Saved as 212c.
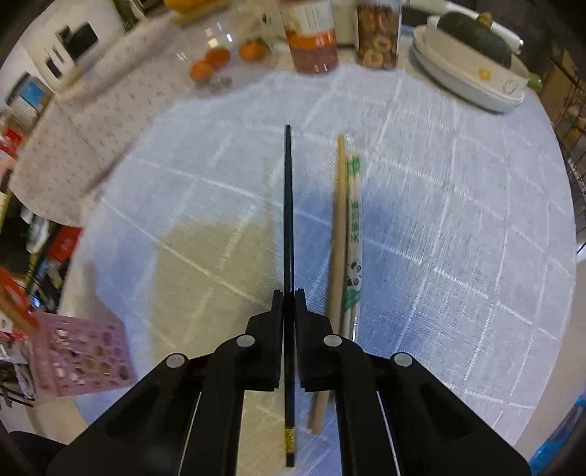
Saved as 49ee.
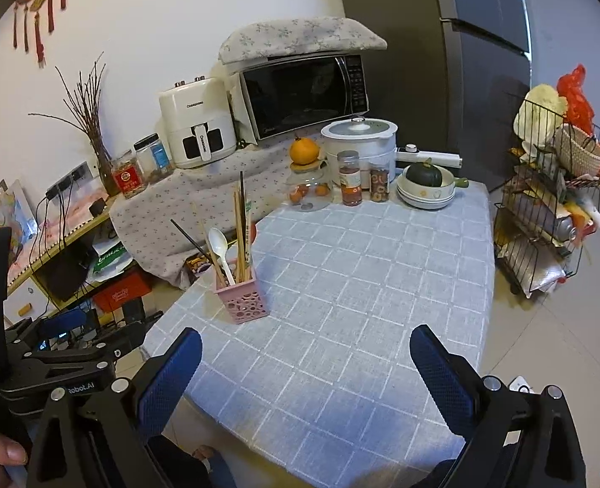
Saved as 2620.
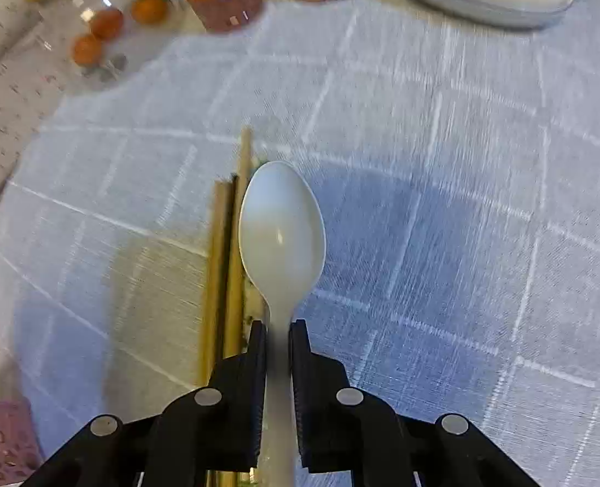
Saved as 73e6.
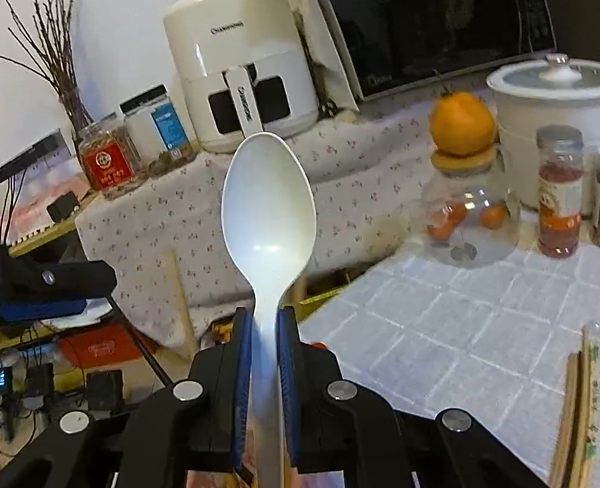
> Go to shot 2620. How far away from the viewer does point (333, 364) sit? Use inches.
approx. 3.8 inches
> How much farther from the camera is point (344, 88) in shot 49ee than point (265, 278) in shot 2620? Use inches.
26.2 inches
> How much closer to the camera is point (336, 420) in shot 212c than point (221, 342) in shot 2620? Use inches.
1.8 inches
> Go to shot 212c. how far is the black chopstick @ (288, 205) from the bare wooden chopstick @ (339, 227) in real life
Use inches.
approx. 1.6 inches
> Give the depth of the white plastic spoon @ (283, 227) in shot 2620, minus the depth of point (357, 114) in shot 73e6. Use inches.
-18.4 inches
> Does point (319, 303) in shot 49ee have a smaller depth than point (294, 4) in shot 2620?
no
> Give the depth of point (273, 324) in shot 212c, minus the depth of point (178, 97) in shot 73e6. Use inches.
-21.8 inches
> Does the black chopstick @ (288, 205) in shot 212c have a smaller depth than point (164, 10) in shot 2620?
yes
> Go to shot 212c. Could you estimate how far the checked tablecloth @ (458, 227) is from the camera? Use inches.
approx. 5.5 inches
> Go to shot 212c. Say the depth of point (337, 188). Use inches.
approx. 6.6 inches
